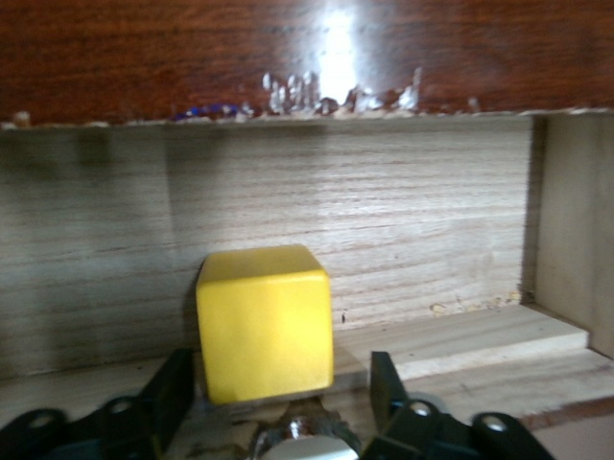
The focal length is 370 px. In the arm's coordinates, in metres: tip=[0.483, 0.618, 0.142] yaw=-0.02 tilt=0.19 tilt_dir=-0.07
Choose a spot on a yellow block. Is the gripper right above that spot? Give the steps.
Yellow block: pixel (263, 299)
Going straight down, the gripper lands at: (284, 366)
Gap right in the image ≈ -0.011 m
Gap up in the image ≈ 0.038 m
Image right, in the arm's axes = (cos(yaw), sin(yaw)) = (cos(-0.02), sin(-0.02)) = (1.000, -0.020)
Image up, in the arm's axes = (-sin(yaw), cos(yaw)) = (0.020, 1.000)
Move = gap right · image right + gap up · image up = -0.011 · (1.000, -0.020) + 0.038 · (0.020, 1.000) = (-0.010, 0.038) m
New position = tip + move = (0.483, 0.618) + (-0.010, 0.038) = (0.473, 0.656) m
Length of the move = √((-0.010)² + 0.038²) = 0.039 m
Lined up (within 0.02 m)? 0.039 ≥ 0.02, so no
